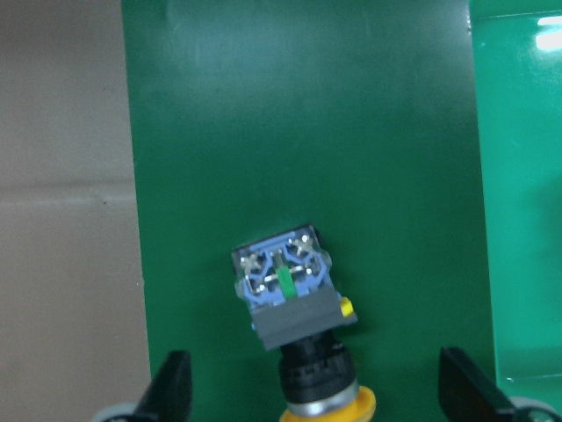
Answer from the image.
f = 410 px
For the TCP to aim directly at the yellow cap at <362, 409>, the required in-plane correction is 0.017 m right and 0.012 m down.
